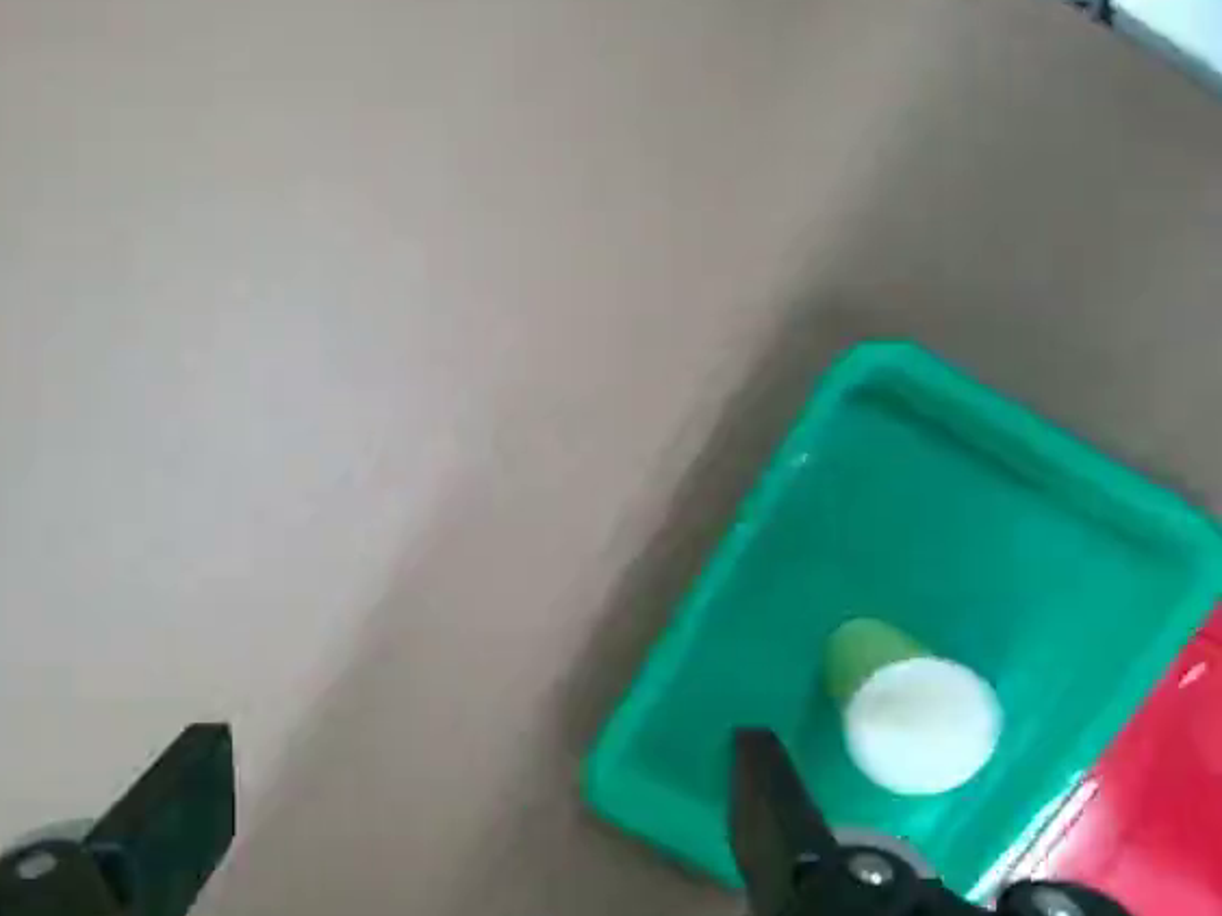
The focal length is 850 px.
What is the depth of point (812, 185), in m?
0.443
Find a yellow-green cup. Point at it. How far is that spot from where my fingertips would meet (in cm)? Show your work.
Where the fingertips would meet: pixel (486, 739), depth: about 15.6 cm
Yellow-green cup: pixel (901, 710), depth: about 39.2 cm
Forward = object depth - fingertip depth = 39.2 - 15.6 = 23.6 cm
Right of the fingertips: about 18.2 cm
Down from the fingertips: about 6.4 cm
Total distance = sqrt(forward^2 + right^2 + down^2) = sqrt(23.6^2 + 18.2^2 + 6.4^2) = 30.5 cm
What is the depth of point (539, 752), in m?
0.501
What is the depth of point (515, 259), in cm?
45.9
